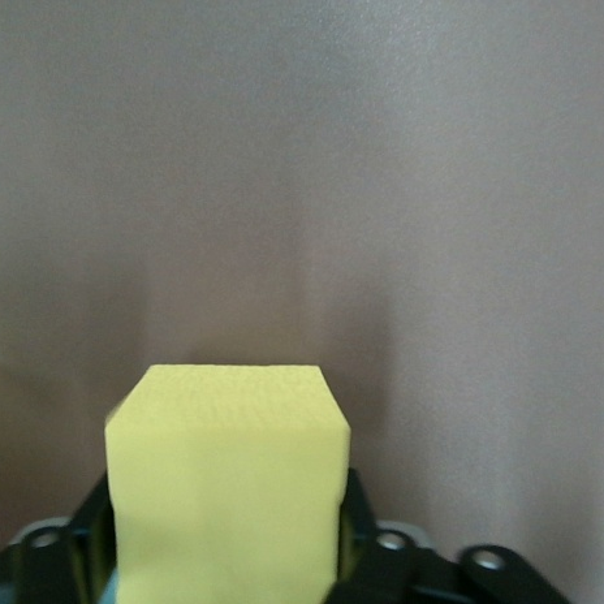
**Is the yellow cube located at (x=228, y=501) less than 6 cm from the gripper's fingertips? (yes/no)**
Yes.

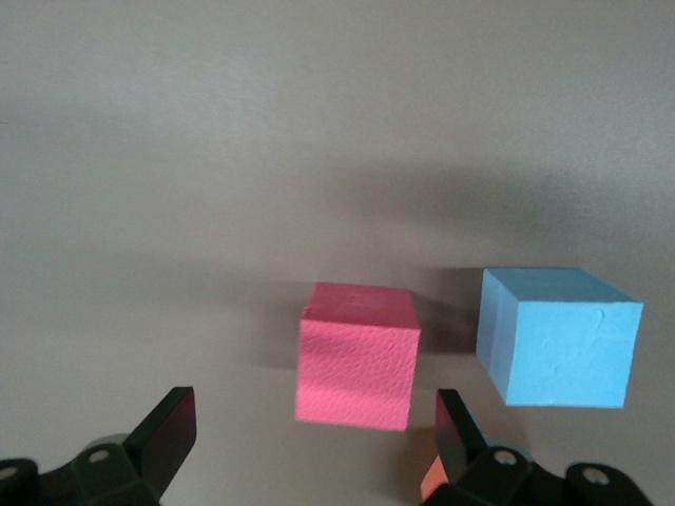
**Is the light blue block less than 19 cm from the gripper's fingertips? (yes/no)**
Yes.

